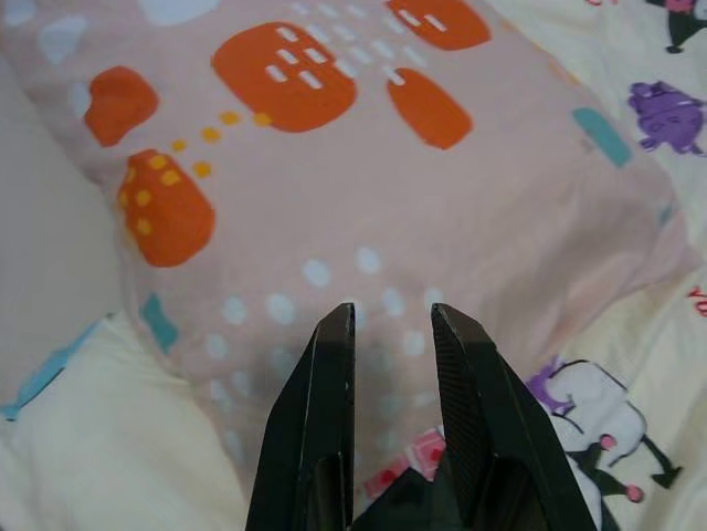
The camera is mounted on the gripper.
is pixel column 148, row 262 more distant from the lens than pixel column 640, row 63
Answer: no
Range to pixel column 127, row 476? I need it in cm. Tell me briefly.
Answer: 24.3 centimetres from the camera.
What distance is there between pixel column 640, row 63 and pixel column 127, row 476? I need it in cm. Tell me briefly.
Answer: About 64.7 centimetres, straight-line.
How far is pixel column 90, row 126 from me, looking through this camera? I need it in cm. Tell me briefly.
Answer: Maybe 27.9 centimetres.
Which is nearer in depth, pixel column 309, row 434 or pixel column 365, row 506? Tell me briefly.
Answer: Going with pixel column 309, row 434.
